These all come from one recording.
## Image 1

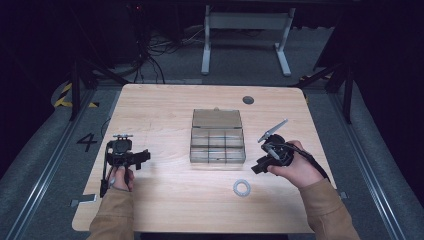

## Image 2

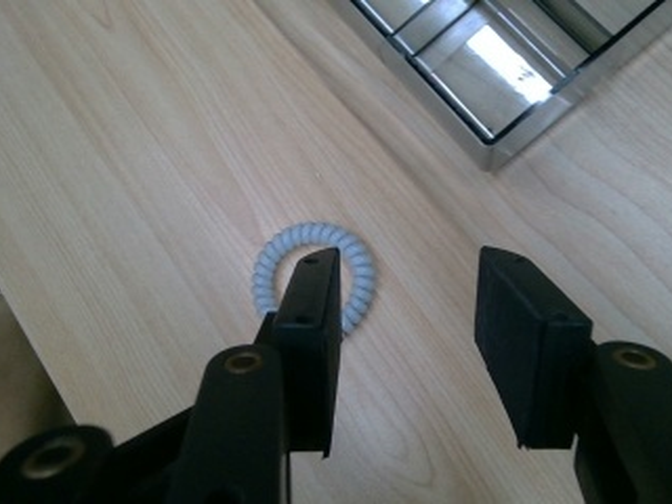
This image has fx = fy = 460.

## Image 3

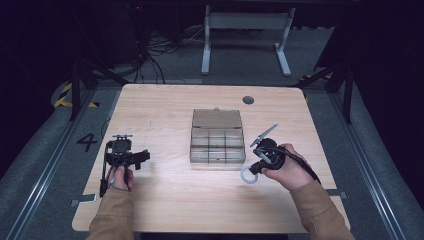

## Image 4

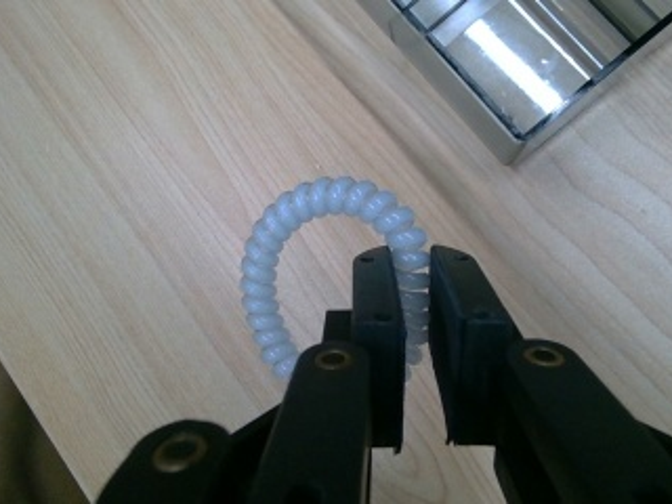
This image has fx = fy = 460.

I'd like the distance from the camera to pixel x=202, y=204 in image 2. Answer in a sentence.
The estimated depth of pixel x=202, y=204 in image 2 from the camera is 21 cm.
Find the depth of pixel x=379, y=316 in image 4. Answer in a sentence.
Along the camera's viewing axis, pixel x=379, y=316 in image 4 is 8 cm out.
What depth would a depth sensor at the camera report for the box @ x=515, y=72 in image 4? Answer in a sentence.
From where the picture was taken, the box @ x=515, y=72 in image 4 is about 17 cm away.
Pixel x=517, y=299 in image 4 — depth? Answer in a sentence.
Pixel x=517, y=299 in image 4 appears at a camera distance of 16 cm.
